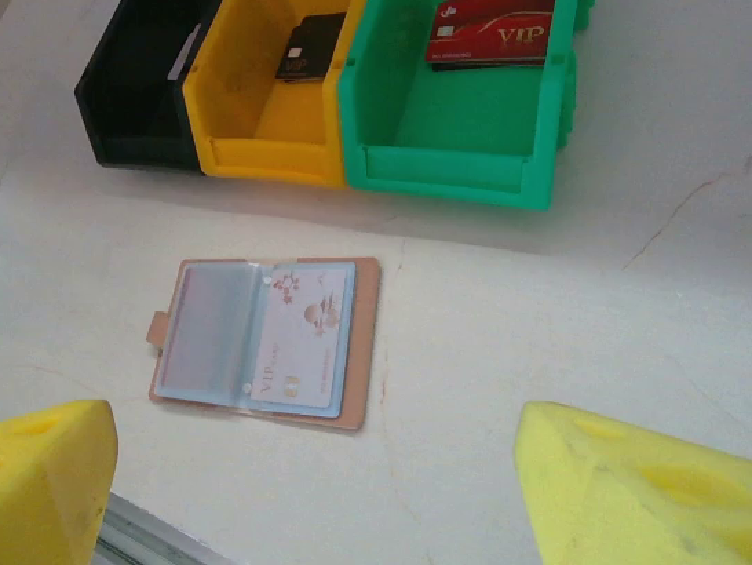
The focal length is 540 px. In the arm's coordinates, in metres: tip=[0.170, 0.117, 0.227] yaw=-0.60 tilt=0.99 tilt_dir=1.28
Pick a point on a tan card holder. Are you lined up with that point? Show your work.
Tan card holder: pixel (360, 360)
Spot straight below the gripper: (489, 475)
Gap right in the image ≈ -0.066 m
Gap up in the image ≈ 0.064 m
Image right, in the arm's axes = (cos(yaw), sin(yaw)) = (cos(-0.60), sin(-0.60)) = (0.825, -0.565)
Image up, in the arm's axes = (-sin(yaw), cos(yaw)) = (0.565, 0.825)
Move = gap right * image right + gap up * image up = -0.066 * (0.825, -0.565) + 0.064 * (0.565, 0.825) = (-0.018, 0.090) m
Goal = tip + move = (0.170, 0.117) + (-0.018, 0.090) = (0.152, 0.207) m
Distance to move = sqrt((-0.018)^2 + 0.090^2) = 0.092 m
Lined up (within 0.02 m)? 0.092 >= 0.02, so no
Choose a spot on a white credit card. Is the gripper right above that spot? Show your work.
White credit card: pixel (309, 335)
Spot straight below the gripper: (489, 475)
Gap right in the image ≈ -0.098 m
Gap up in the image ≈ 0.081 m
Image right, in the arm's axes = (cos(yaw), sin(yaw)) = (cos(-0.60), sin(-0.60)) = (0.825, -0.565)
Image up, in the arm's axes = (-sin(yaw), cos(yaw)) = (0.565, 0.825)
Move = gap right * image right + gap up * image up = -0.098 * (0.825, -0.565) + 0.081 * (0.565, 0.825) = (-0.035, 0.122) m
Goal = tip + move = (0.170, 0.117) + (-0.035, 0.122) = (0.135, 0.239) m
Distance to move = sqrt((-0.035)^2 + 0.122^2) = 0.127 m
Lined up (within 0.02 m)? 0.127 >= 0.02, so no
